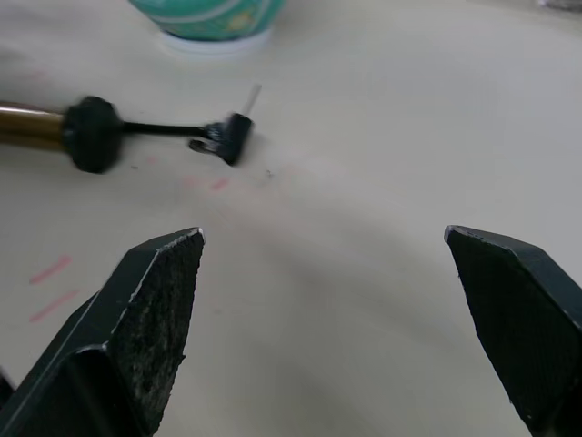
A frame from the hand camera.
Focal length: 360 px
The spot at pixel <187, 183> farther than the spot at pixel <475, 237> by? 132 mm
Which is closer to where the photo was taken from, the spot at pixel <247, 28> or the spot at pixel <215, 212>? The spot at pixel <215, 212>
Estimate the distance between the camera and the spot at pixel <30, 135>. 221 mm
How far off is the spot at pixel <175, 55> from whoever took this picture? 329 mm
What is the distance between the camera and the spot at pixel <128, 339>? 59 mm
